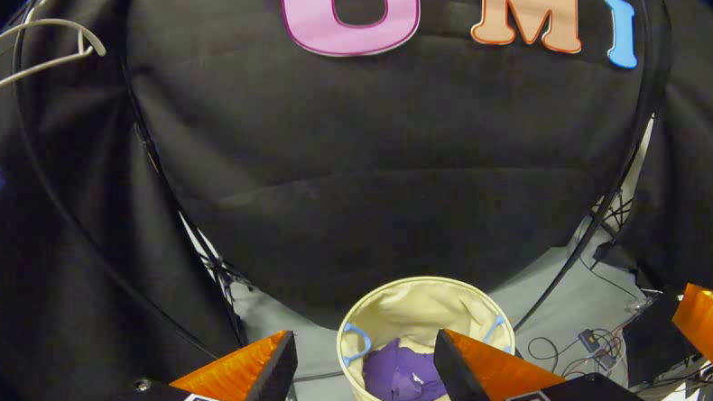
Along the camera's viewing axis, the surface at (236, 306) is 39 in out.
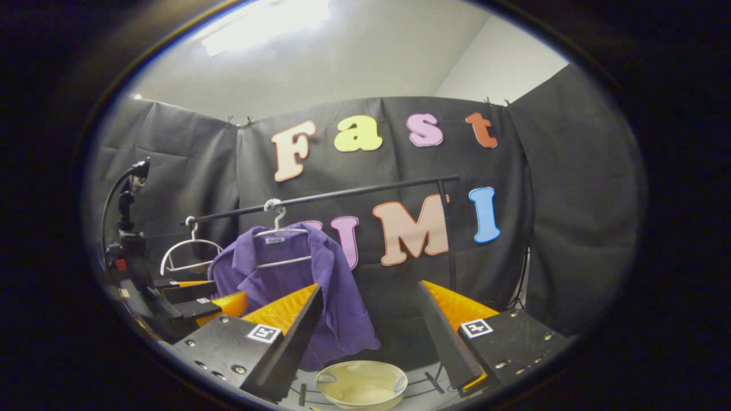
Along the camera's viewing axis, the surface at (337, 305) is 19 in out.
